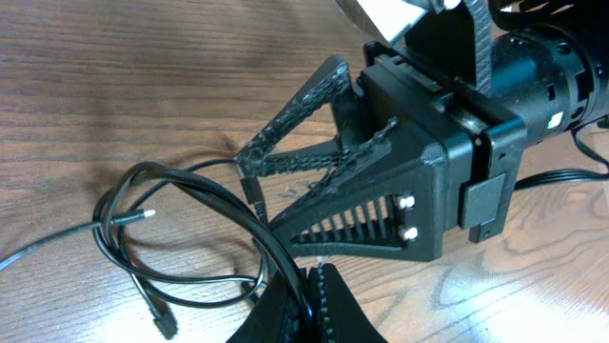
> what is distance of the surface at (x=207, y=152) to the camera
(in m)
Around 0.271 meters.
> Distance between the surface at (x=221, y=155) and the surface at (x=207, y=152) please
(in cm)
I'd say 1.2 centimeters.
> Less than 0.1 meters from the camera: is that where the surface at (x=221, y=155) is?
no
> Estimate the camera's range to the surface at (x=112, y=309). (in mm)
225 millimeters from the camera.
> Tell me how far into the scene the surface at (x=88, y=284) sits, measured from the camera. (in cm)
Roughly 22.0 centimeters.
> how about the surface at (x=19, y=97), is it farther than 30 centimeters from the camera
no
